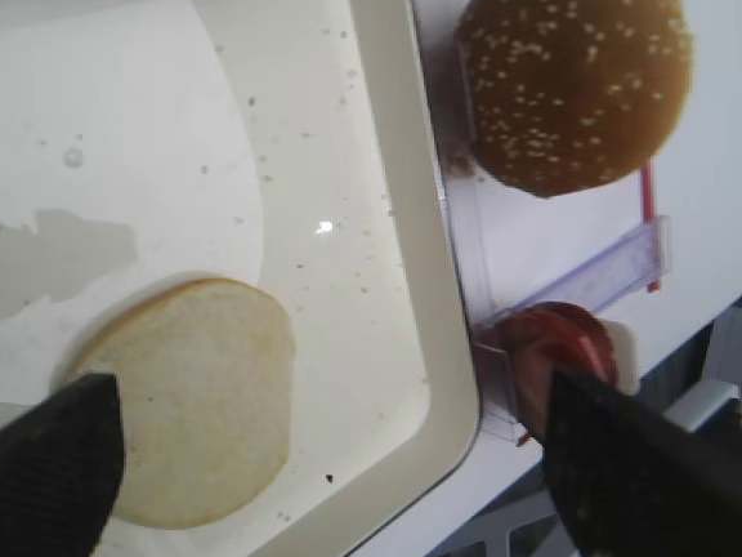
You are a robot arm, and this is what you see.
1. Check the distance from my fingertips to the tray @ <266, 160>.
132 mm
